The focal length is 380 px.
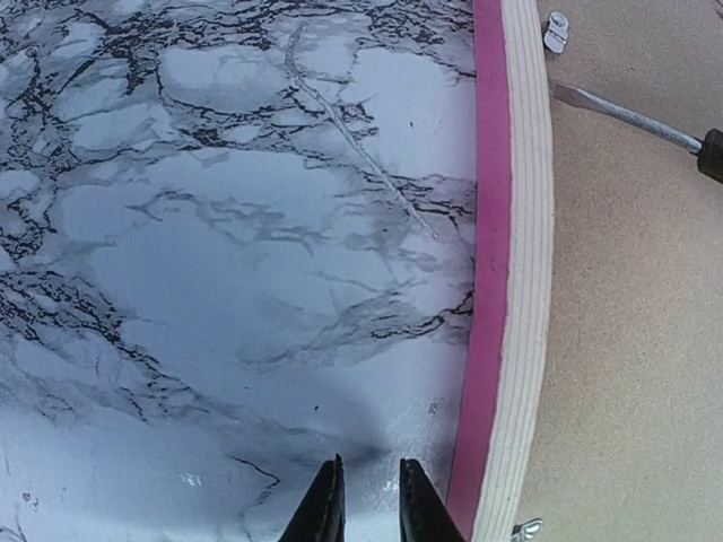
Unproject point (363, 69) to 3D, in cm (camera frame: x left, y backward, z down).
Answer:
(0.2, -10.1, -6.2)

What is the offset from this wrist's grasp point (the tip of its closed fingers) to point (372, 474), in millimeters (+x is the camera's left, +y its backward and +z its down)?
(0, -10, 5)

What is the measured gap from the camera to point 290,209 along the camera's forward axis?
0.321 feet

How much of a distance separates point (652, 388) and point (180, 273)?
0.164 metres

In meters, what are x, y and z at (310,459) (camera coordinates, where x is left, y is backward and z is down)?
(0.017, -0.099, 0.051)

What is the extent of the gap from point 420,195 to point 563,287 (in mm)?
50

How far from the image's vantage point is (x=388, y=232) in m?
0.103

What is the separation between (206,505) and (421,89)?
141 mm

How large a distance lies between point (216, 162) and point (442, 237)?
0.216 ft

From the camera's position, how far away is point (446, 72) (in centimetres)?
10.6

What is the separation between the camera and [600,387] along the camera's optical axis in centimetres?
10.7

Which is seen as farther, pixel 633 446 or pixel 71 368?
pixel 633 446

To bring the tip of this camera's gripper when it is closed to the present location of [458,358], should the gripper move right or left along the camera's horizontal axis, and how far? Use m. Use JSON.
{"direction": "right", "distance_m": 0.025}

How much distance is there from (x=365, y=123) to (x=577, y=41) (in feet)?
0.284

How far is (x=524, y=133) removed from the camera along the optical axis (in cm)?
9.1

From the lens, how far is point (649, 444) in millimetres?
115

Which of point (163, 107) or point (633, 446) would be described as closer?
point (163, 107)

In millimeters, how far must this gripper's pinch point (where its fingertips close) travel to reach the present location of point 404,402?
23

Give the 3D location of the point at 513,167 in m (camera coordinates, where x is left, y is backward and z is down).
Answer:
(-0.037, -0.090, -0.028)

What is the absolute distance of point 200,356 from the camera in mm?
93

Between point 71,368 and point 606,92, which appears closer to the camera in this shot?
point 71,368

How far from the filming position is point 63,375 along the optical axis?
0.084m

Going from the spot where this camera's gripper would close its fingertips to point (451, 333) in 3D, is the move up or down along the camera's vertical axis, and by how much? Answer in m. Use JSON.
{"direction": "up", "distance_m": 0.037}

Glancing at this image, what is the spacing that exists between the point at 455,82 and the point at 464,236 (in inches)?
1.94

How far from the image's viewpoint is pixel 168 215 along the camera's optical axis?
9.1cm
